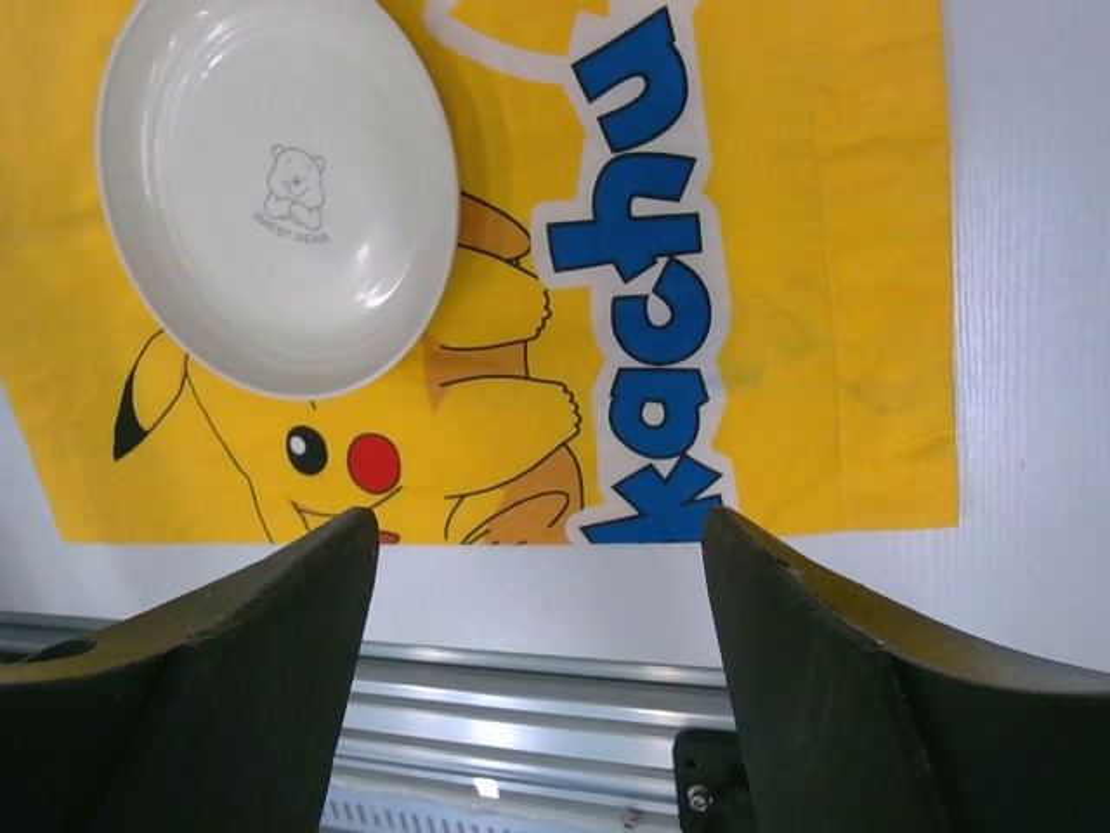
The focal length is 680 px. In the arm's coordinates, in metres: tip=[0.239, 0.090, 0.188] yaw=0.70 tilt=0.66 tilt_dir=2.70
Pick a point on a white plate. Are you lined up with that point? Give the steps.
White plate: pixel (280, 183)
Where the gripper would land if lowered vertically: (659, 366)
Gap right in the picture ≈ -0.191 m
Gap up in the picture ≈ 0.080 m
Picture right, in the arm's axes = (cos(yaw), sin(yaw)) = (cos(0.70), sin(0.70)) = (0.765, 0.644)
Picture up, in the arm's axes = (-sin(yaw), cos(yaw)) = (-0.644, 0.765)
Move = gap right * picture right + gap up * picture up = -0.191 * (0.765, 0.644) + 0.080 * (-0.644, 0.765) = (-0.198, -0.062) m
New position = tip + move = (0.239, 0.090) + (-0.198, -0.062) = (0.041, 0.028) m
Length of the move = sqrt((-0.198)^2 + (-0.062)^2) = 0.207 m
Lined up (within 0.02 m)? 0.207 >= 0.02, so no
